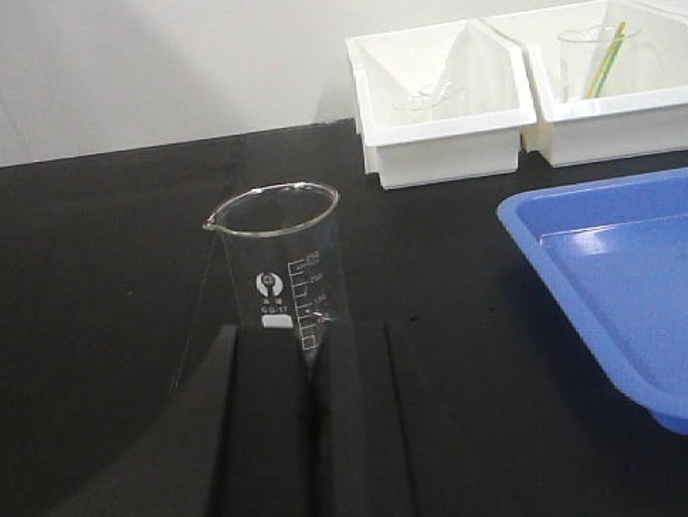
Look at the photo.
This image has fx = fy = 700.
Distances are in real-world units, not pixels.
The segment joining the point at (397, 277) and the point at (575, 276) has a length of 123 mm.
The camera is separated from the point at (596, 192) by 536 mm.
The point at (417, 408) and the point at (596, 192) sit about 481 mm from each other.
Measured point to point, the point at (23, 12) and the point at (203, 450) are 902 mm apart.
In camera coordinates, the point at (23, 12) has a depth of 832 mm.
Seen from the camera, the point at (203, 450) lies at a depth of 83 mm.
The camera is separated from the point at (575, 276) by 487 mm.
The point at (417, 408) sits 95 mm from the camera.
